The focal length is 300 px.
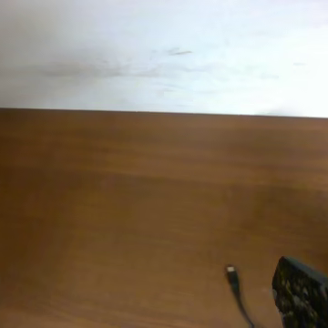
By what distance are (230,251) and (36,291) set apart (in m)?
0.352

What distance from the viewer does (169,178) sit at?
579 millimetres

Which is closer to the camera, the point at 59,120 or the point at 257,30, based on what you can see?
the point at 257,30

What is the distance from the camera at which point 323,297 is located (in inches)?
3.02

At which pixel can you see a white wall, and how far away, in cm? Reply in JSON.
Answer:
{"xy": [192, 55], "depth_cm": 47.9}

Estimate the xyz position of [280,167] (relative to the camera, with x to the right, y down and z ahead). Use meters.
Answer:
(0.212, 0.006, 0.564)

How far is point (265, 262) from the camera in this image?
499mm

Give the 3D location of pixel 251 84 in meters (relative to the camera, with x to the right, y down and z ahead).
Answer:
(0.149, -0.138, 0.527)

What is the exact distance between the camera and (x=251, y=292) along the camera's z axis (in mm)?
482

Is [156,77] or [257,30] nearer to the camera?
[257,30]

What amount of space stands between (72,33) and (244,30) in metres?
0.262

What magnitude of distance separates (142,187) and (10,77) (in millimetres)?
354

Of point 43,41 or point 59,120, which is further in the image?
point 59,120

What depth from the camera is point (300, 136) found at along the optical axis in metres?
0.585

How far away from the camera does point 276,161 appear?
0.569m

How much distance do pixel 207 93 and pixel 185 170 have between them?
0.499 feet

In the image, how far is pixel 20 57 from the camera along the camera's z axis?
1.724ft

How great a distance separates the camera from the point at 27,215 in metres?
0.578
